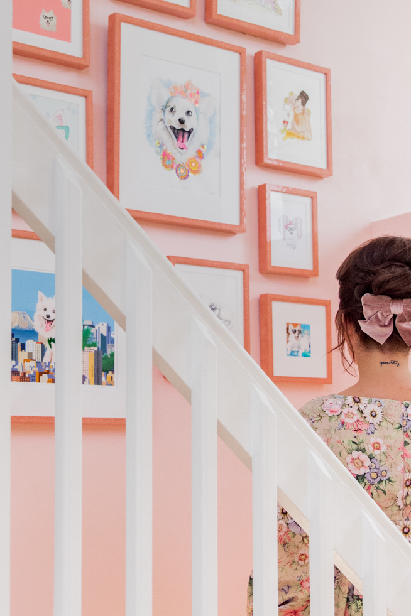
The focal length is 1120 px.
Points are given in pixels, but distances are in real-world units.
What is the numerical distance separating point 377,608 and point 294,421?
0.85 ft

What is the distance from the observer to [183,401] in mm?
2416

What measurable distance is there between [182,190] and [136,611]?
134 cm

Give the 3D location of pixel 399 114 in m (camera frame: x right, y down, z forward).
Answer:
(0.52, -0.52, 2.98)

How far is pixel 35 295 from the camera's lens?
7.17 feet

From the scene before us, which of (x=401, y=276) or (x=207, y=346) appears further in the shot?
(x=401, y=276)

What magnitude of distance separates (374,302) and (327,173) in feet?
2.97

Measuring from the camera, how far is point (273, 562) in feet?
4.42

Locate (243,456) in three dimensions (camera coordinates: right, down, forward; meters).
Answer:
(0.05, 0.18, 1.42)

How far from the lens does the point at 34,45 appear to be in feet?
7.24

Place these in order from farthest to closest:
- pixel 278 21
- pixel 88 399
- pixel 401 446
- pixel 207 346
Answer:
1. pixel 278 21
2. pixel 88 399
3. pixel 401 446
4. pixel 207 346

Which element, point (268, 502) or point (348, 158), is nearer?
point (268, 502)

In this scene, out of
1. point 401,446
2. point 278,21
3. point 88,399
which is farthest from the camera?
point 278,21

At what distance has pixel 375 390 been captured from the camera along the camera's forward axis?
6.31ft

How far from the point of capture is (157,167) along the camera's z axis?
2.41 m

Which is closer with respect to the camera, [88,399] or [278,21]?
[88,399]

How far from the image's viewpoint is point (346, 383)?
9.25ft

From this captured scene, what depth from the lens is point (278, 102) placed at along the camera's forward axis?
105 inches

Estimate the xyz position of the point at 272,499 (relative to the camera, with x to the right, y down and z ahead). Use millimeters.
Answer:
(78, 225, 1352)

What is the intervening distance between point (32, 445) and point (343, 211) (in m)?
1.07

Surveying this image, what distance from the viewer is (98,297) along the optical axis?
4.46ft

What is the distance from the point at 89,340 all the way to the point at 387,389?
65cm
